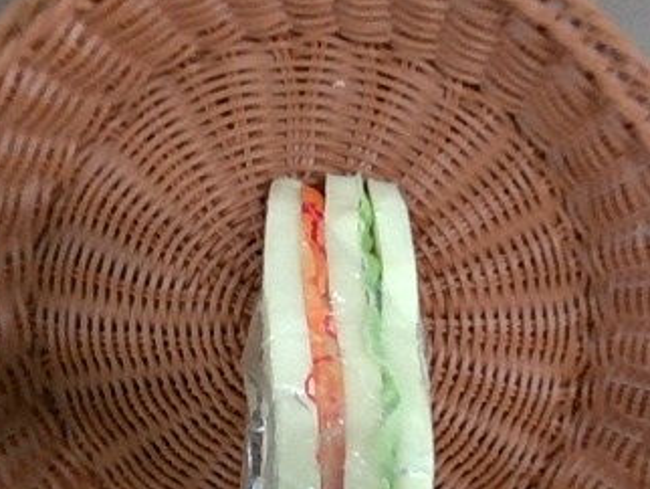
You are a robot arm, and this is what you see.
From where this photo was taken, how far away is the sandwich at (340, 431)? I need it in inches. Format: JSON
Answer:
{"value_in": 8.9}
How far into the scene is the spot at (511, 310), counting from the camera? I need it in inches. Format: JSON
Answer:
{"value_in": 11.6}
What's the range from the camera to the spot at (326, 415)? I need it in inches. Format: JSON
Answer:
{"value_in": 8.9}
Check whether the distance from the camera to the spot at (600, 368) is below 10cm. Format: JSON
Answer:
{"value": false}
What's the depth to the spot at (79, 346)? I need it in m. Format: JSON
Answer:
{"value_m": 0.312}
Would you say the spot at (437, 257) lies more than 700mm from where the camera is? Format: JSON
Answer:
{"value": false}
